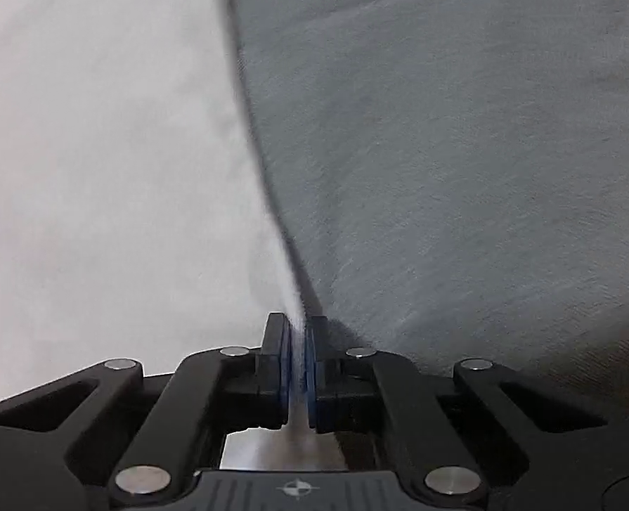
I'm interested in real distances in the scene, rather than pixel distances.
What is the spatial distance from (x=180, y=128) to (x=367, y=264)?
8.8 cm

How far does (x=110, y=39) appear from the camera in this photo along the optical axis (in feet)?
0.685

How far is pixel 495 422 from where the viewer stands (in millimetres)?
75

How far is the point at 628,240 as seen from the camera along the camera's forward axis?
0.156 meters

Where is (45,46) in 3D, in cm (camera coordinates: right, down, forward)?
(-13.1, -9.9, 21.8)

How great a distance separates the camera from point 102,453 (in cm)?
7.2

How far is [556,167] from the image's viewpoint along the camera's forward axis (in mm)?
165

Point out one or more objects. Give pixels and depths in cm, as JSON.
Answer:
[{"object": "shirt", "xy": [9, 126], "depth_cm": 21.3}]

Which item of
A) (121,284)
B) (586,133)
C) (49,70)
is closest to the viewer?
(586,133)

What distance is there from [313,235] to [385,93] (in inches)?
2.27

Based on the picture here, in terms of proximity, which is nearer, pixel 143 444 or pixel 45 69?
pixel 143 444

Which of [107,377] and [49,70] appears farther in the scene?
[49,70]

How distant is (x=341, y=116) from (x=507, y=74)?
6.3 cm

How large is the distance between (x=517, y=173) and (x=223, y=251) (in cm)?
10.4

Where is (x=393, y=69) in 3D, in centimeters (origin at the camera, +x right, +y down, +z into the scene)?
(2.9, -6.7, 18.3)

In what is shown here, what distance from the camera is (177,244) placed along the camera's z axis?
18.4 cm

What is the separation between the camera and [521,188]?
16.7 cm

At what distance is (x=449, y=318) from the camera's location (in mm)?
164
